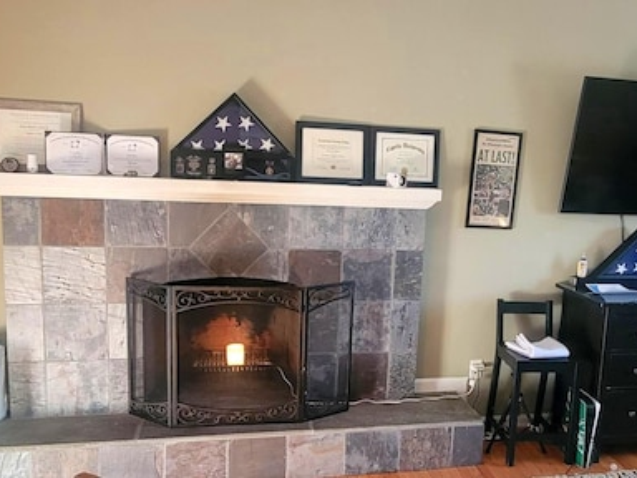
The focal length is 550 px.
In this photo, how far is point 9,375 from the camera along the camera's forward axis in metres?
2.65

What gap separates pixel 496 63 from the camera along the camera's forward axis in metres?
2.82

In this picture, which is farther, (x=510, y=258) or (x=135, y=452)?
(x=510, y=258)

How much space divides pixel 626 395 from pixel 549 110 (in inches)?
60.6

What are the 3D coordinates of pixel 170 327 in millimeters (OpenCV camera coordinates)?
(-656, 396, 2520)

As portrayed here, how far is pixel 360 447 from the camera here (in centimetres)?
260

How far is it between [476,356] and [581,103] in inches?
57.7

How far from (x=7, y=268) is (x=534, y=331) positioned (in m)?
2.72

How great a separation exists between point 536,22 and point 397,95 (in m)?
0.84

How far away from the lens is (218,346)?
2817mm

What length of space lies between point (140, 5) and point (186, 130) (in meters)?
0.59

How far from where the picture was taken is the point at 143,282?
2582mm

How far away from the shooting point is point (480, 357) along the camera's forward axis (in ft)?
10.1

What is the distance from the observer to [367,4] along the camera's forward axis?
2.72m

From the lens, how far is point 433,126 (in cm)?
284

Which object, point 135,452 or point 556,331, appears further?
point 556,331

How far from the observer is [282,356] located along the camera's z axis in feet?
9.28

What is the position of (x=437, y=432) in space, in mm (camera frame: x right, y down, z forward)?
(579, 939, 2637)

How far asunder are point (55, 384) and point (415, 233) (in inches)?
73.1

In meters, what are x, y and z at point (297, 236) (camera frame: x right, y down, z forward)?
(-0.10, -0.01, 2.71)
